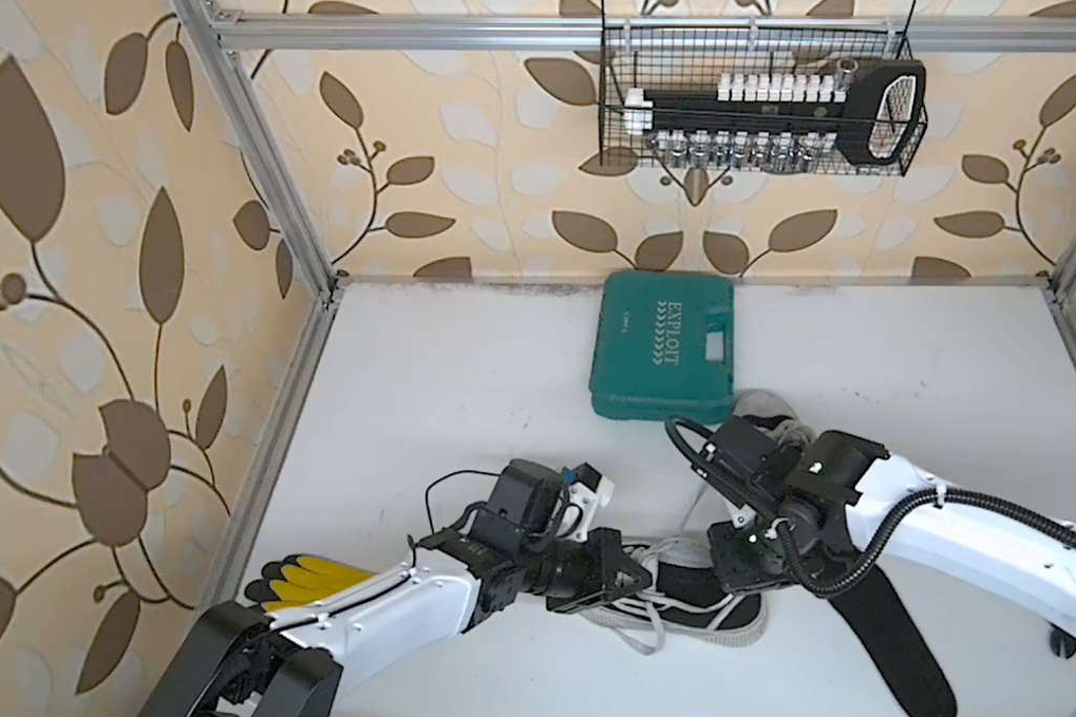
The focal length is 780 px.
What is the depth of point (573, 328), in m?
1.157
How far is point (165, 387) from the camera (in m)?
0.869
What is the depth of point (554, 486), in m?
0.726
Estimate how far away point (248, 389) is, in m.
1.018
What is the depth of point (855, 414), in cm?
107.8
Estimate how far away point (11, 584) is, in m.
0.672
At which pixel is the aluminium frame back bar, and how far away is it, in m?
(242, 30), 0.929 m
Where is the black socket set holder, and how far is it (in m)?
(871, 111), 0.849 m
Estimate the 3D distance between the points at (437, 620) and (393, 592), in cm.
5.3
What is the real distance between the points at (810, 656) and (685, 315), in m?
0.486
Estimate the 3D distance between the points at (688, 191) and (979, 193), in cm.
42.6
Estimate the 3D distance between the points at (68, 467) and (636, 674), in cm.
60.4
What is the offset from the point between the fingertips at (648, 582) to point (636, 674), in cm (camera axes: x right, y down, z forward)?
-1.4, 10.6, 1.3
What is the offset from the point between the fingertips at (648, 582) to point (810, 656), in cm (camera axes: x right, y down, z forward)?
17.9, 8.6, 1.4
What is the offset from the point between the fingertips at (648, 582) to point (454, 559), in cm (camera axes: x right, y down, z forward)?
-16.1, -7.9, -20.8
